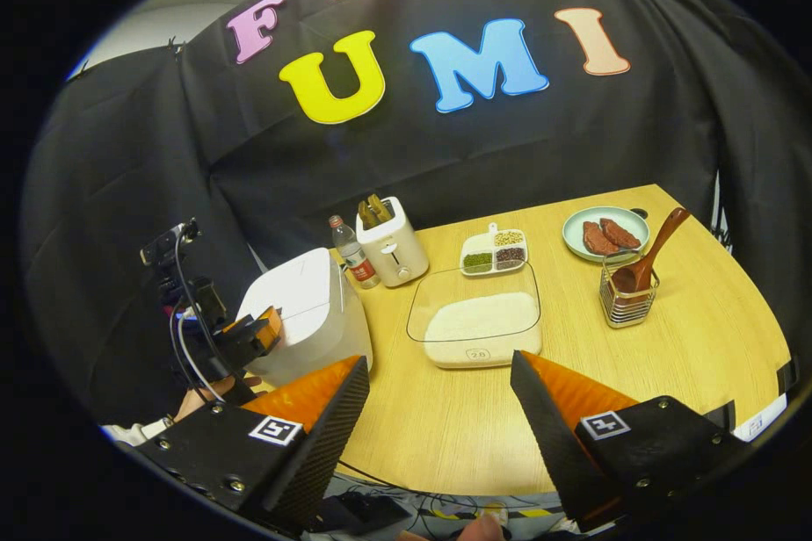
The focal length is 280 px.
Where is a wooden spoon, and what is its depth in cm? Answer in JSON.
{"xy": [632, 277], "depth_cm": 35.1}
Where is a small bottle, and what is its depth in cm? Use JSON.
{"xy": [347, 243], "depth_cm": 63.1}
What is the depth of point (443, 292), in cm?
55.4
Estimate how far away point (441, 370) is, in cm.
43.5
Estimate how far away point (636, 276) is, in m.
0.344
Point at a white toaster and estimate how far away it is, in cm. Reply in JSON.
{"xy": [394, 252], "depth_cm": 61.7}
